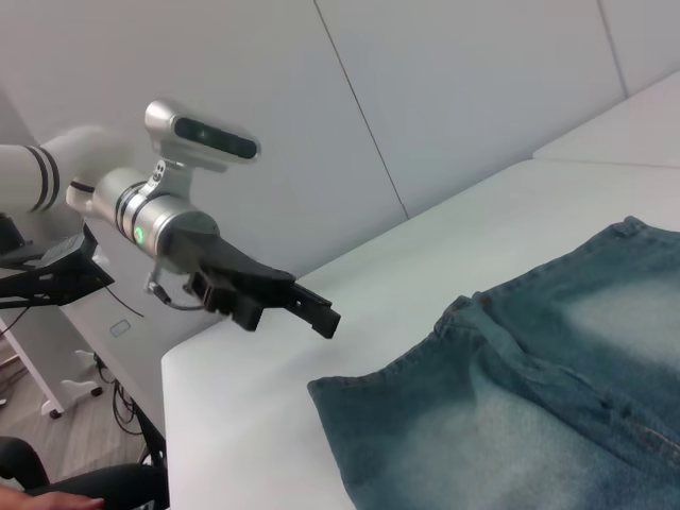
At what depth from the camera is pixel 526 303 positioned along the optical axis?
0.552m

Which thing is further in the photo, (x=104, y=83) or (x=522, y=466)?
(x=104, y=83)

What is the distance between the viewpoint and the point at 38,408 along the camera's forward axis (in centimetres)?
332.8

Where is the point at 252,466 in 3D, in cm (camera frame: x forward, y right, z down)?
(51.4, -7.5, 16.7)

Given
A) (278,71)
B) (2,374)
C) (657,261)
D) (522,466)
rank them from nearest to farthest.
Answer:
1. (522,466)
2. (657,261)
3. (278,71)
4. (2,374)

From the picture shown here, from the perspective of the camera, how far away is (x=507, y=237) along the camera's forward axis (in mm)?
714

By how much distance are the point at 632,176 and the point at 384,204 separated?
0.347 metres

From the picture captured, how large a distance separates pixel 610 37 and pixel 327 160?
1.544 feet

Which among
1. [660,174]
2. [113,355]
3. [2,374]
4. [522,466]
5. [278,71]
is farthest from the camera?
[2,374]

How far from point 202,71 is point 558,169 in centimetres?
47.9

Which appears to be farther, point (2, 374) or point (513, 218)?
point (2, 374)

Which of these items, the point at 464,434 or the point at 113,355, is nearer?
the point at 464,434

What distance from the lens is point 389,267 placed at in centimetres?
79.5

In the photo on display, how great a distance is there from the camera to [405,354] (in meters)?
0.554

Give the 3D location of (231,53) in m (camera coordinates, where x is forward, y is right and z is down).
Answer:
(0.835, -0.149, -0.262)

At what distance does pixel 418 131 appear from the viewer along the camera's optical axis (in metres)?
0.933

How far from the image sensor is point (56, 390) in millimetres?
3176

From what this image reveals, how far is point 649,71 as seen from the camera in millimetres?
1009

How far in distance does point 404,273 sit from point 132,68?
419mm

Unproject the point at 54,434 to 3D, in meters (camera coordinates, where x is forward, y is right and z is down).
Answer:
(2.892, -1.299, 0.789)

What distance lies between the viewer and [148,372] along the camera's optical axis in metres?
1.964

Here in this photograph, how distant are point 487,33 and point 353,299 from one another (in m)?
0.451
